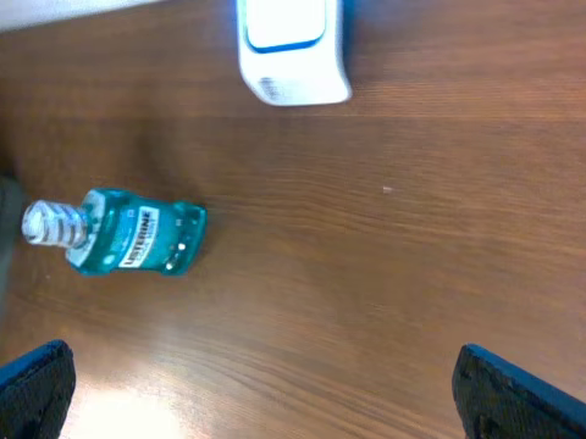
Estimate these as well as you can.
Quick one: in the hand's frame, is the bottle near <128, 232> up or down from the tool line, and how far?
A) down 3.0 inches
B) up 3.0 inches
A
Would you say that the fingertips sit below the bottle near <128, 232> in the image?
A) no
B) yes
B
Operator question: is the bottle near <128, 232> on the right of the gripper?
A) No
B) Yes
A
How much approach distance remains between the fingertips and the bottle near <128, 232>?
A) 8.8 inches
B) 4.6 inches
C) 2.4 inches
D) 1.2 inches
A
